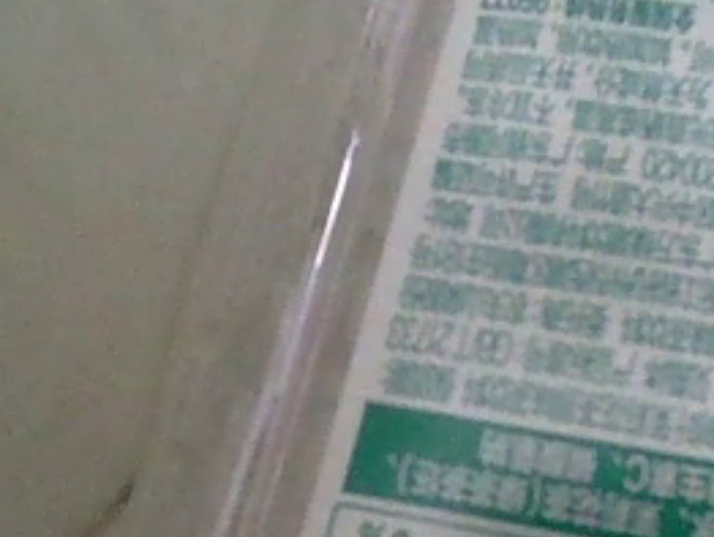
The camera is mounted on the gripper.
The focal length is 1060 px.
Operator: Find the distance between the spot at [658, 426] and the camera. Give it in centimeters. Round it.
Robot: 7
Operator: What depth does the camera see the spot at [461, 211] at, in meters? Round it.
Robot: 0.07
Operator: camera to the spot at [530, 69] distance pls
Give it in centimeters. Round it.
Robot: 8
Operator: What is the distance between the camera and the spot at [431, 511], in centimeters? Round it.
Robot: 7
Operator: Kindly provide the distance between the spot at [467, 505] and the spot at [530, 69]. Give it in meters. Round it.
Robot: 0.03
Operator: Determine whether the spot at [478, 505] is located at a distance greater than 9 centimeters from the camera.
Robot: no
